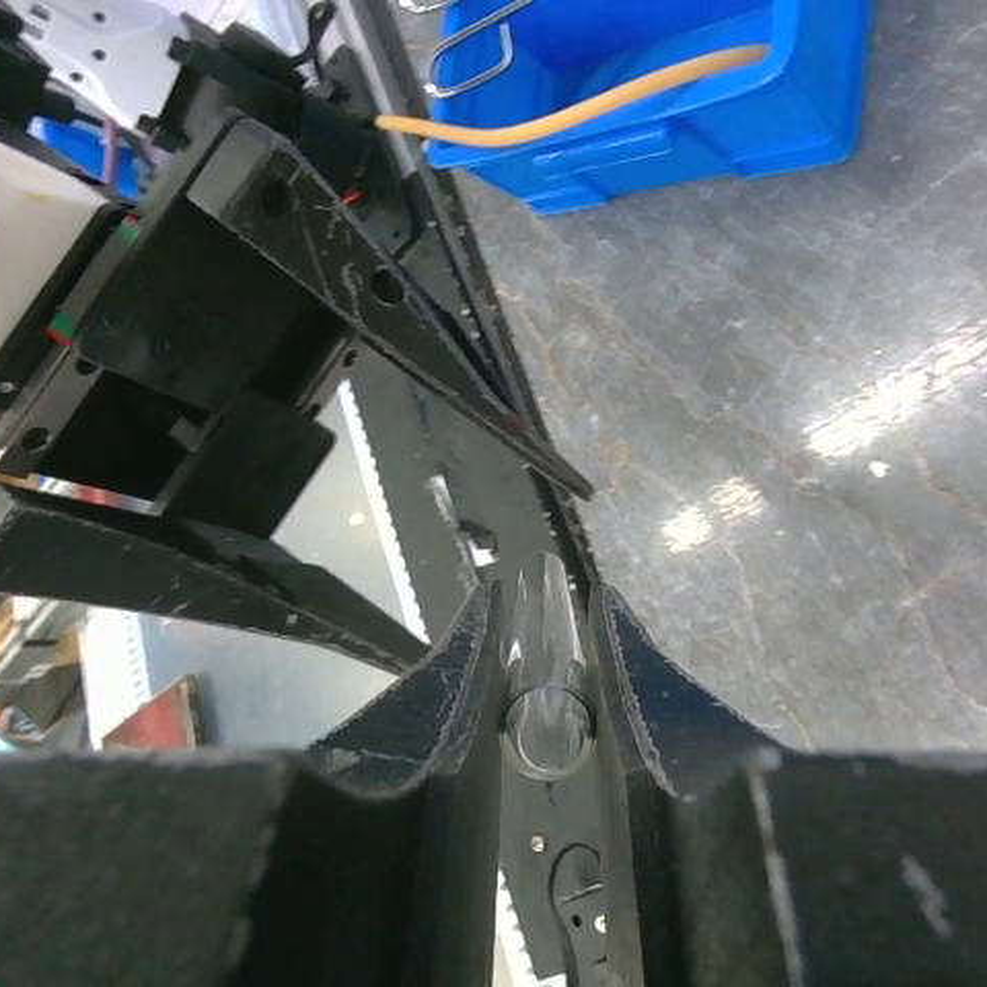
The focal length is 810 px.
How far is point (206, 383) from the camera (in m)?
0.192
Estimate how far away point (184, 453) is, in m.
0.207
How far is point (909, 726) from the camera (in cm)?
32.3
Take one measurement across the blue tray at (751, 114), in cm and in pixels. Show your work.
True span: about 20.9 cm
Edge pixels: (430, 107), (862, 107)
Span in pixels = 862 - 430 = 432 px
